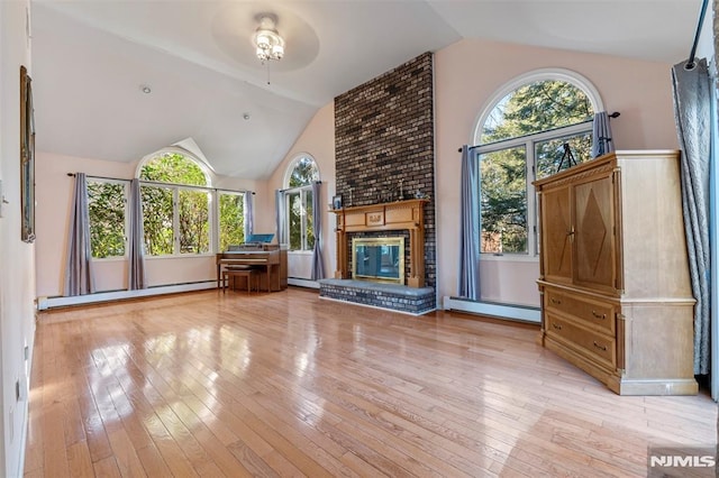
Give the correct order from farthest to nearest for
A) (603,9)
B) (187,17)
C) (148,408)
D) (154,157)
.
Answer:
(154,157), (187,17), (603,9), (148,408)

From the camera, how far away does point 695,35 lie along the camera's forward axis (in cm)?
232

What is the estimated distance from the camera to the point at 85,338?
3730mm

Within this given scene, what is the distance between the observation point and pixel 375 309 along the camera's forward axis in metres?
5.00

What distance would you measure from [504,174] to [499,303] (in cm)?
174

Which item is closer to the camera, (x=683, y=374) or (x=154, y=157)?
(x=683, y=374)

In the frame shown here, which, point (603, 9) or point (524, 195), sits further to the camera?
point (524, 195)

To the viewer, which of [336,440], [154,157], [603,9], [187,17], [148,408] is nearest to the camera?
[336,440]

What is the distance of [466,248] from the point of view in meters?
4.47

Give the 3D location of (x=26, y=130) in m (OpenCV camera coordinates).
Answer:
(-2.32, -0.76, 2.25)

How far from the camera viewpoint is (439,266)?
493cm

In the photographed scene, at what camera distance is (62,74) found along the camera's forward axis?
14.8 feet

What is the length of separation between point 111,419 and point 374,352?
203 cm

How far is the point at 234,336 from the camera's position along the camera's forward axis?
3721mm

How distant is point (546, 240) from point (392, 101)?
11.4 feet

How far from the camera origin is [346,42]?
4582mm

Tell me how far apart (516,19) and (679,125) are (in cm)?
198

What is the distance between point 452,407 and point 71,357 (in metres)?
3.56

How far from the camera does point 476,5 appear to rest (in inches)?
138

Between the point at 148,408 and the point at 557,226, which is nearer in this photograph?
the point at 148,408

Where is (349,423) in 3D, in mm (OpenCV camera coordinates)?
(-58, 1114, 1942)

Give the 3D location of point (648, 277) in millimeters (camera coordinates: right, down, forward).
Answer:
(2065, 277, 2301)

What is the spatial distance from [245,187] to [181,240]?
1944 millimetres
